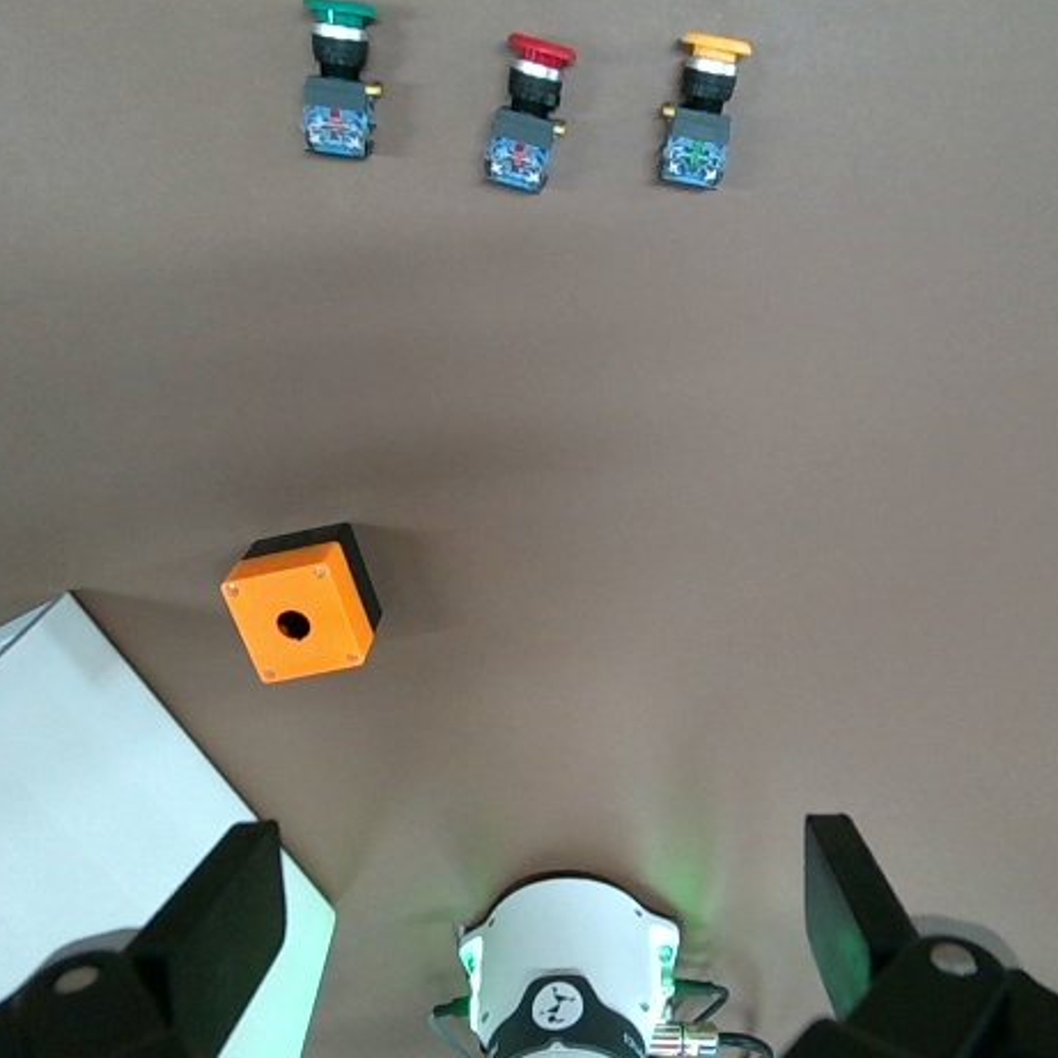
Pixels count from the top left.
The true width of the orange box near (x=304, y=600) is 8.9 cm.
